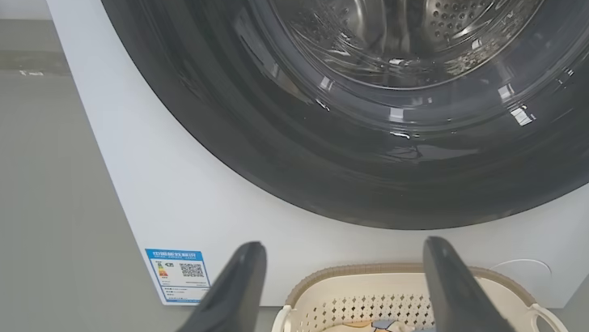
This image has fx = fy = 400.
Input: Distance from camera: which is greater, the machine located at [161, 189] or pixel [36, 214]?
Output: pixel [36, 214]
Input: what is distance of pixel [476, 185] to the camera
Output: The depth is 0.354 metres.
Input: Would you say the basket located at [356, 302] lies more than 0.7 metres from where the camera is? Answer yes or no.
Output: no
